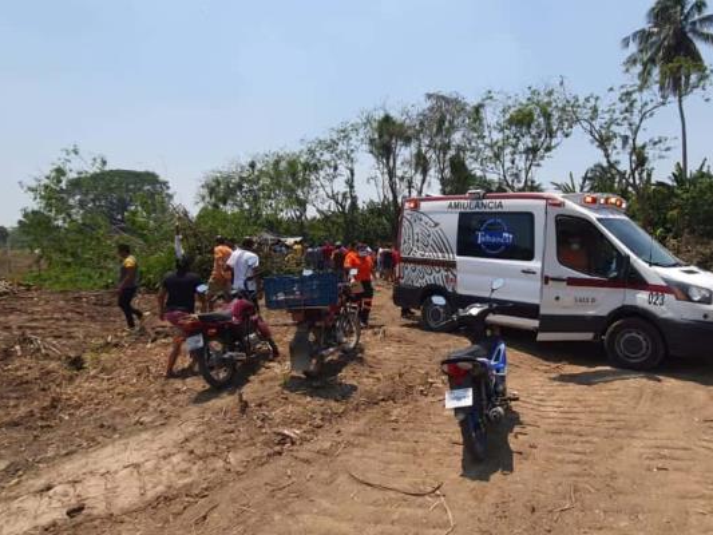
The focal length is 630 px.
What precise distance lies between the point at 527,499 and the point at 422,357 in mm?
3625

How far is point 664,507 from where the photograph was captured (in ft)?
13.4

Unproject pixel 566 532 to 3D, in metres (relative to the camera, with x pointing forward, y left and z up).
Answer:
(3.98, -1.37, -1.73)

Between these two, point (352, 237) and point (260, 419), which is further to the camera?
point (352, 237)

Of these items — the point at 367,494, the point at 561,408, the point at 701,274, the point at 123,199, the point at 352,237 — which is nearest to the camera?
the point at 367,494

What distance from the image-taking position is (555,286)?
780 centimetres

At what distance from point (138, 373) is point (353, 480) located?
4508mm

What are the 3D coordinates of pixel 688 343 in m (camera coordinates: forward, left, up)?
(6.66, -3.69, -0.84)

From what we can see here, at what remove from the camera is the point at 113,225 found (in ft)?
61.4

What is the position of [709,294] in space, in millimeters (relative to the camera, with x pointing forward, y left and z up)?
(6656, -3944, -307)

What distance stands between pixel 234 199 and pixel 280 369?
120 feet

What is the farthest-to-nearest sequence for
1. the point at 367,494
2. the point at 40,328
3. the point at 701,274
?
1. the point at 40,328
2. the point at 701,274
3. the point at 367,494

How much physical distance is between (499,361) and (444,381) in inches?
58.1

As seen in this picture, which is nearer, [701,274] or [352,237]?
[701,274]

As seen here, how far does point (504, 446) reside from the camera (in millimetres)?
5185

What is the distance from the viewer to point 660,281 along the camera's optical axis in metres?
6.88

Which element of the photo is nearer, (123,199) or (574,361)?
(574,361)

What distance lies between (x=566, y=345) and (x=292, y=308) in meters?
4.02

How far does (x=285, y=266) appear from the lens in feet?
56.8

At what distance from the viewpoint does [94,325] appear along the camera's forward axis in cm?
1205

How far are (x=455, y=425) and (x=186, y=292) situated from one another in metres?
4.23

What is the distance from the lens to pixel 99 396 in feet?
25.9

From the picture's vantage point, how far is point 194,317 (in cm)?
716
